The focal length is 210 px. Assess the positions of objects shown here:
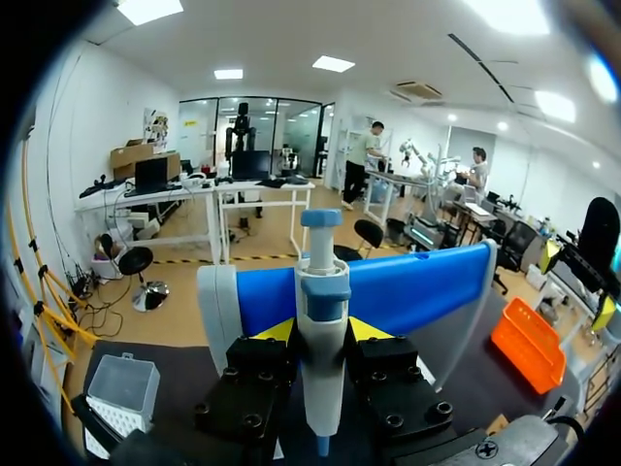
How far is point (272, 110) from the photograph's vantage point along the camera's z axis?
4548mm

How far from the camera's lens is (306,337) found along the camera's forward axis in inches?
3.62

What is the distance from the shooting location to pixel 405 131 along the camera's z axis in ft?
14.736

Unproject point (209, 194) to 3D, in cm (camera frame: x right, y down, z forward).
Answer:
(-82.5, -35.5, 134.7)

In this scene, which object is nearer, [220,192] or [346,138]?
[220,192]

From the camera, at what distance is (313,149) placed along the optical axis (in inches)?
216.03

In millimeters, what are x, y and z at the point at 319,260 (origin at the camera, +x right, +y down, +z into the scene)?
(0, 8, 94)

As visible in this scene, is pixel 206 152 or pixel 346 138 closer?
pixel 346 138

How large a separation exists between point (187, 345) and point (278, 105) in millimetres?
5612

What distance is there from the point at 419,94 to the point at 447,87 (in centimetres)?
96.6

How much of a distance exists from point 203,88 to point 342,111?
11.902ft

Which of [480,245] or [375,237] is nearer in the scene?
[480,245]

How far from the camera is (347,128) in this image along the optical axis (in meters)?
4.074

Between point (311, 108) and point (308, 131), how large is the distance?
0.717m

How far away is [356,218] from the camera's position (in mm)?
3242

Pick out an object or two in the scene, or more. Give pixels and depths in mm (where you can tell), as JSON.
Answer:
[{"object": "pipette stand", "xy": [408, 287], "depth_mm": 144}, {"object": "white tip box", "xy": [121, 388]}, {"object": "white pipette", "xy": [318, 320], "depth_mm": 87}]

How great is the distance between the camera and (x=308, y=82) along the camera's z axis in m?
3.733

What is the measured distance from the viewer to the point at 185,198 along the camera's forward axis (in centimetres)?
127.7
